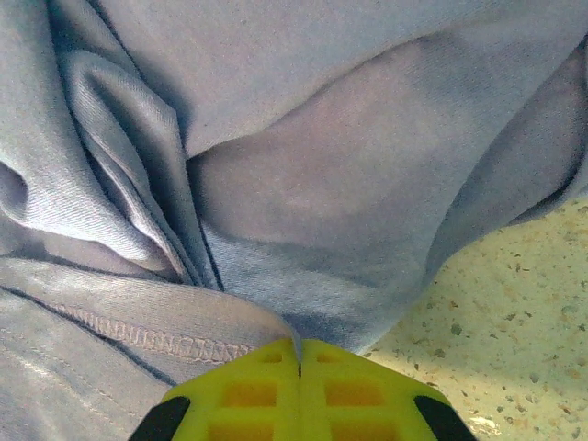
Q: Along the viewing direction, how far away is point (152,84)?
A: Around 111 millimeters
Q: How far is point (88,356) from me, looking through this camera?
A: Around 114 millimeters
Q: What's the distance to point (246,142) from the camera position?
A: Around 109 millimeters
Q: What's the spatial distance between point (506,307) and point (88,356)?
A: Around 138 millimeters
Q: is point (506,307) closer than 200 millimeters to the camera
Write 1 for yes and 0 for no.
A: 1
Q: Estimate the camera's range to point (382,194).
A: Around 99 millimeters
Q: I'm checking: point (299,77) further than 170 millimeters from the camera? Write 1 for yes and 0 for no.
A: 0
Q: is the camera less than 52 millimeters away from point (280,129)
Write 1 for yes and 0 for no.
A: 0
